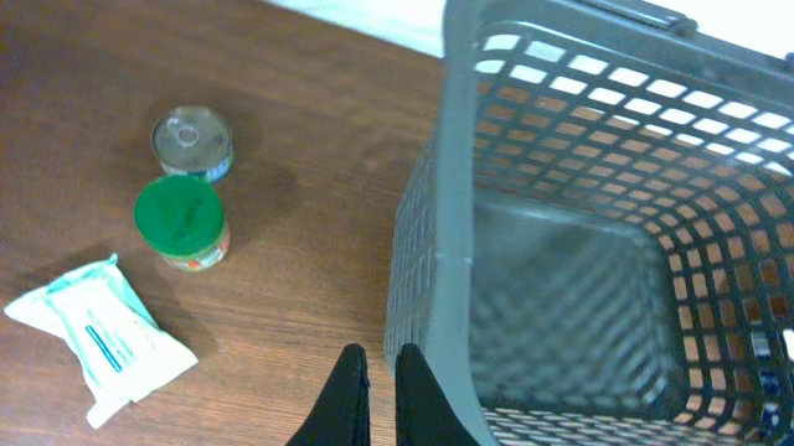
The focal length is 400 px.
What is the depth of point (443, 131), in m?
0.179
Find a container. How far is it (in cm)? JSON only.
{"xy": [180, 217], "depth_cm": 33.0}
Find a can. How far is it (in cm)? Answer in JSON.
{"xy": [191, 134], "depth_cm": 40.6}
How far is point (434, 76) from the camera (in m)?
0.566
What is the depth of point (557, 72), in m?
0.302
